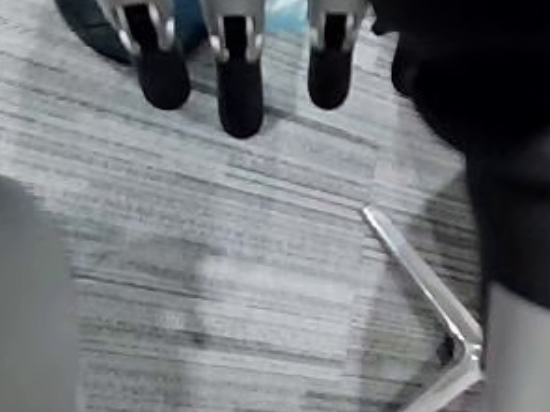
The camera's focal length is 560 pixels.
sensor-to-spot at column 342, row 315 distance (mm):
665
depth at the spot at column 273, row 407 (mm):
621
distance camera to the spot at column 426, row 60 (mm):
54
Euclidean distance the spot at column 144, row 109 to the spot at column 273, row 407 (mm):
354
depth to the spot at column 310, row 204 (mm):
665
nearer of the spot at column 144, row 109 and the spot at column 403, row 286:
spot at column 144, row 109
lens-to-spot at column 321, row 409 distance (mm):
642
